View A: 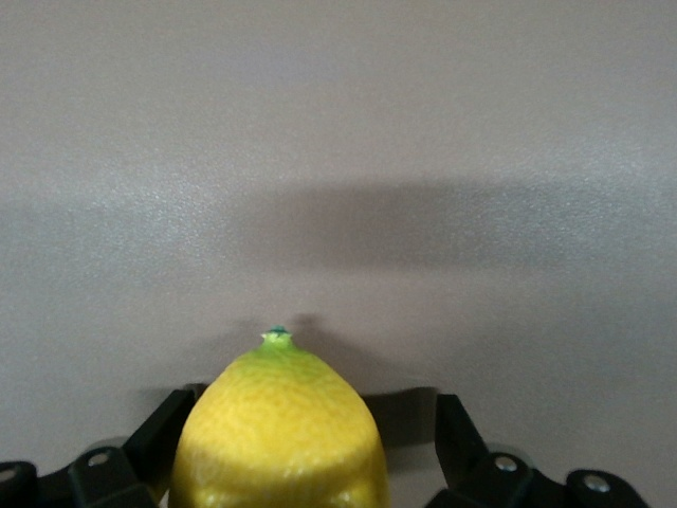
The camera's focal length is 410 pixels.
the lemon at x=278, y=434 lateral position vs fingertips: left 6 mm
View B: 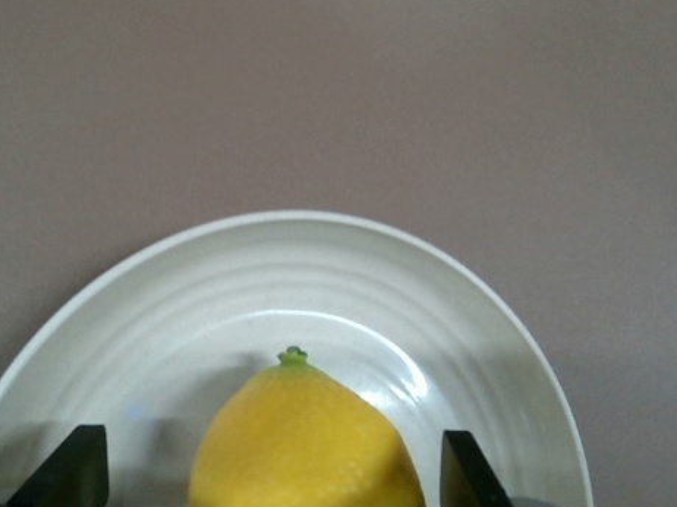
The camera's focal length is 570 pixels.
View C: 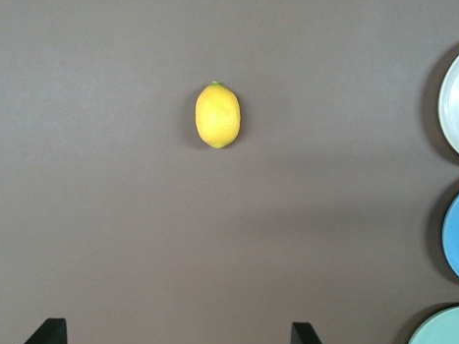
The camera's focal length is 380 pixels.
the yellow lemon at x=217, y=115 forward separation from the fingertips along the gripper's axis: 362 mm
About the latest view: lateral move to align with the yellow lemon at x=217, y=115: right 29 mm
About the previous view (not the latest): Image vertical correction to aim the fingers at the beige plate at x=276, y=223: up
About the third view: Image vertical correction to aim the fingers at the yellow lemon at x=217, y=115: up
